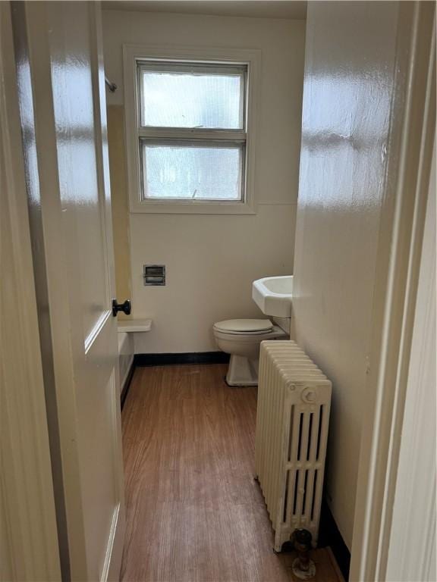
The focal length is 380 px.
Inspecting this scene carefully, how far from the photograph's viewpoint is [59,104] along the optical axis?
0.67m

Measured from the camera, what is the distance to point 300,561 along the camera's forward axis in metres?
1.34

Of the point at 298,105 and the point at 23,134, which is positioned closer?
the point at 23,134

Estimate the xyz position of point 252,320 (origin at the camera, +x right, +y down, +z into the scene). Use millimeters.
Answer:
(261, 231, 2926)

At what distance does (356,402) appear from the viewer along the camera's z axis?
1230 mm

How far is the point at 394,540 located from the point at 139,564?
0.98 metres

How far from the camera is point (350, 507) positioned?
4.15 ft

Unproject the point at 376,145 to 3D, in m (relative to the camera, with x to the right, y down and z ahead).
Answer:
(0.45, -0.41, 1.07)

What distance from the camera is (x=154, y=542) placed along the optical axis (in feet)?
4.74

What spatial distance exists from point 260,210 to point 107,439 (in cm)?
229

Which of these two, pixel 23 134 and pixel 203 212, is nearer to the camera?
pixel 23 134

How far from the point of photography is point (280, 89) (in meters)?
2.85

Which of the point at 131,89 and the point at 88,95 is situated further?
the point at 131,89

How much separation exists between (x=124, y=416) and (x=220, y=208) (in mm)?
1675

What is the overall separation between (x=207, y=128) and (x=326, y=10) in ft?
5.16

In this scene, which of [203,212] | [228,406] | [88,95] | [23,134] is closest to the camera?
[23,134]

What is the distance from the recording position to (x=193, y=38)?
2.71m

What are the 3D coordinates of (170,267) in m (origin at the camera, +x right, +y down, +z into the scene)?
(-0.39, -0.19, 3.03)

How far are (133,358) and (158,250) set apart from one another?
0.91 metres

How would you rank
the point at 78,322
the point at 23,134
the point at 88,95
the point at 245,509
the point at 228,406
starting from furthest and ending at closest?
the point at 228,406, the point at 245,509, the point at 88,95, the point at 78,322, the point at 23,134

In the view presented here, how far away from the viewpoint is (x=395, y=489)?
29.8 inches

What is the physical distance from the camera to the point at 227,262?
309 centimetres

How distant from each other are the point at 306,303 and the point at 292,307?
226 millimetres
